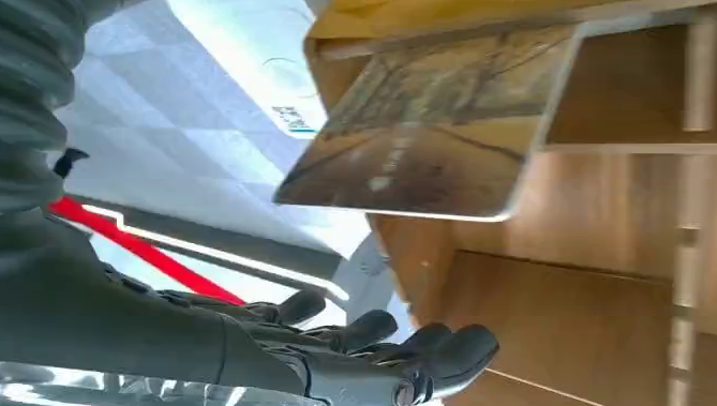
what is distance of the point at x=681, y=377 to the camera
~13.4 centimeters

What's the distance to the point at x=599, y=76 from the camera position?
~11.8 centimeters

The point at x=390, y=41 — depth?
~12.4 centimeters

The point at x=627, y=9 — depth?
~8.9 centimeters

